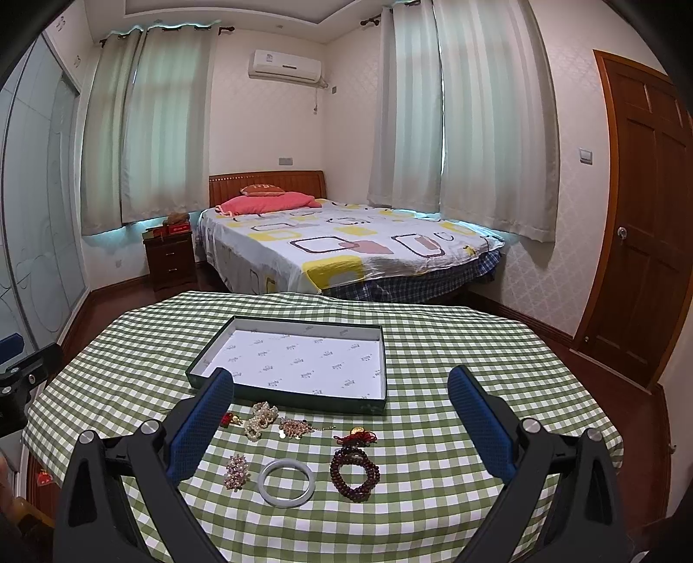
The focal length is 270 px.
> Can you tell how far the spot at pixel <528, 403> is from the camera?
~35.2 centimeters
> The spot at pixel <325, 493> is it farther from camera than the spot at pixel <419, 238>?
no
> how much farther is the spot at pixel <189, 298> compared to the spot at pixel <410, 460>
~45.4 centimeters
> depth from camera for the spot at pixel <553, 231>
~120.7 centimeters
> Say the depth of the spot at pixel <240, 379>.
~42.8 centimeters
